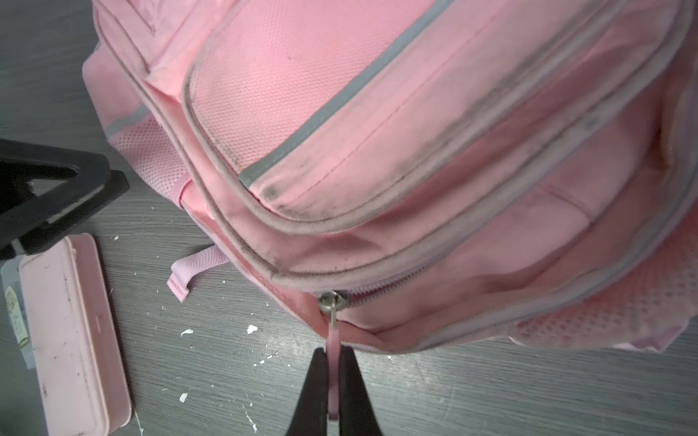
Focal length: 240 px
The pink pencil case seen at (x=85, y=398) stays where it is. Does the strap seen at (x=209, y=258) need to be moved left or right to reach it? left
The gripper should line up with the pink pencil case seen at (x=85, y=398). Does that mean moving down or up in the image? down
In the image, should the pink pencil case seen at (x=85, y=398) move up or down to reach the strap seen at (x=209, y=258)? up
